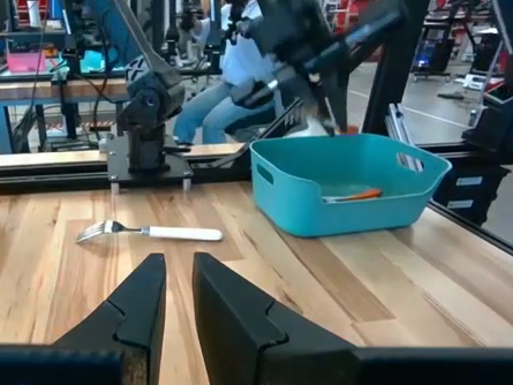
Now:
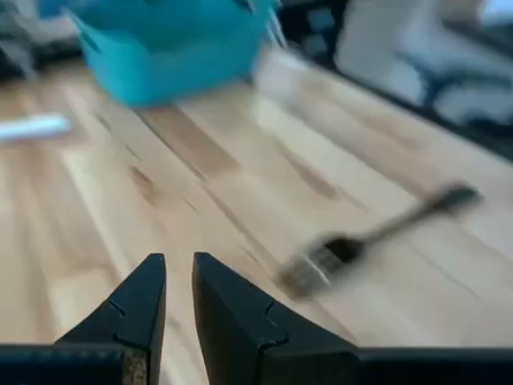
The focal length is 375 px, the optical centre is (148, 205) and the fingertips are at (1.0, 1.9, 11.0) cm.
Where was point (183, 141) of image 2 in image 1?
[329, 273]
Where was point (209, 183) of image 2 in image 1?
[357, 323]
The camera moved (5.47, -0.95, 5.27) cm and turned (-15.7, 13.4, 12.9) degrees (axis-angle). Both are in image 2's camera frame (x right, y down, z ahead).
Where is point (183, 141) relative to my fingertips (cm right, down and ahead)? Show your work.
Same point in image 1: (329, 273)
Lens distortion: small
Without the rotation = (329, 273) rotated by (15.7, -13.4, -12.9) degrees = (229, 139)
Parallax in x = 229 - 183 = 46 px
Pixels from centre = 229 - 148 = 81 px
Depth = (focal length * move right - pixels from centre * move ahead) / parallax = (375 * 5.47 - 81 * 5.27) / 46 = (2051.25 - 426.87) / 46 = 1624.38 / 46 = 35.3 cm
Right of the camera = (x - centre x) * depth / focal length = (183 - 148) * 35.3 / 375 = 3.3 cm
Down from the camera = (y - centre y) * depth / focal length = (141 - 205) * 35.3 / 375 = -6.0 cm
Offset = (right, down, depth) - fingertips = (3.3, -6.0, 35.3) - (1.0, 1.9, 11.0) = (2.3, -7.9, 24.3) cm
Would closing now pinch that exact spot? no
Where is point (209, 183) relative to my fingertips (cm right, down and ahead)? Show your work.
Same point in image 1: (357, 323)
Lens distortion: small
Without the rotation = (357, 323) rotated by (15.7, -13.4, -12.9) degrees = (257, 177)
Parallax in x = 257 - 209 = 48 px
Pixels from centre = 257 - 148 = 109 px
Depth = (focal length * move right - pixels from centre * move ahead) / parallax = (375 * 5.47 - 109 * 5.27) / 48 = (2051.25 - 574.43) / 48 = 1476.82 / 48 = 30.8 cm
Right of the camera = (x - centre x) * depth / focal length = (209 - 148) * 30.8 / 375 = 5.0 cm
Down from the camera = (y - centre y) * depth / focal length = (183 - 205) * 30.8 / 375 = -1.8 cm
Offset = (right, down, depth) - fingertips = (5.0, -1.8, 30.8) - (1.0, 1.9, 11.0) = (4.0, -3.7, 19.8) cm
Would closing now pinch that exact spot? no
